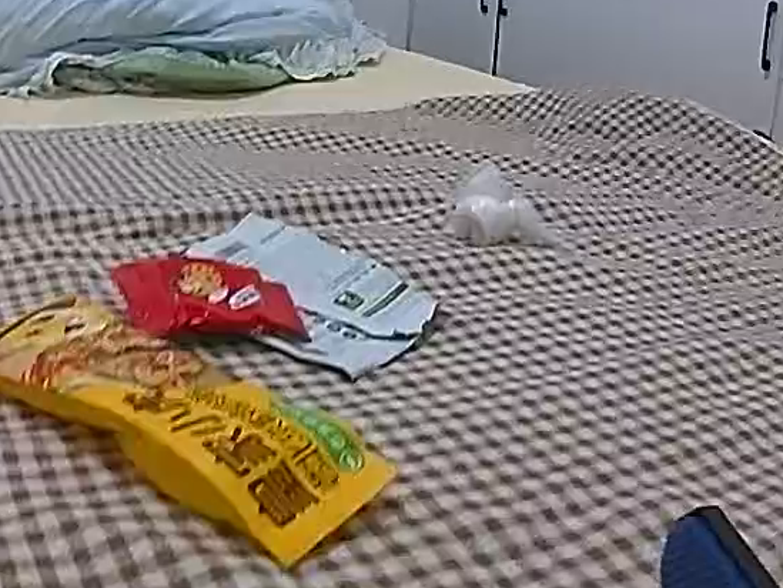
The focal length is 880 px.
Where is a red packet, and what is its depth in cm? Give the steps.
Position in the image: (203, 297)
Opposite edges: (120, 296), (290, 296)
Apparent span = 290 - 120 = 170 px
Actual span ≈ 9.3 cm
Distance = focal length × actual span / apparent span = 880 × 9.3 / 170 = 48.1 cm
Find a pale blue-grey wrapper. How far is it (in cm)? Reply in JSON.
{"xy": [327, 290], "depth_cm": 52.2}
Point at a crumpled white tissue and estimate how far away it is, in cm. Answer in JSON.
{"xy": [492, 209], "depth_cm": 61.7}
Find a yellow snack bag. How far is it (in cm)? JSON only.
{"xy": [176, 424], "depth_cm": 31.4}
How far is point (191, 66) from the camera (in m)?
1.170
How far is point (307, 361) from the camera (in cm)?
44.8
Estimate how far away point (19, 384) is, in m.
0.365
